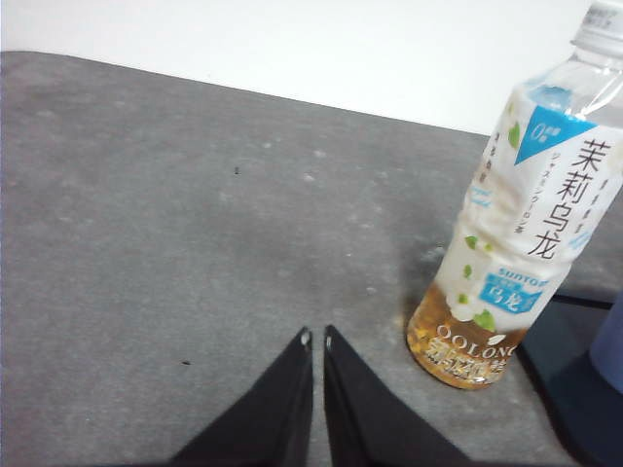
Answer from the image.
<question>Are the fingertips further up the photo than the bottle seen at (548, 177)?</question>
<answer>no</answer>
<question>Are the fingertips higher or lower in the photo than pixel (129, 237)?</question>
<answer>lower</answer>
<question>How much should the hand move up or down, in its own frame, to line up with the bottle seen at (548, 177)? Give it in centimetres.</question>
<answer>up 2.4 cm</answer>
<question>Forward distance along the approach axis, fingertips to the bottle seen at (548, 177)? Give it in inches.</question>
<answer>~3.7 in</answer>
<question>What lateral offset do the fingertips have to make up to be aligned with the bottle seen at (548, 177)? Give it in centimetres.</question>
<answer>right 10.4 cm</answer>
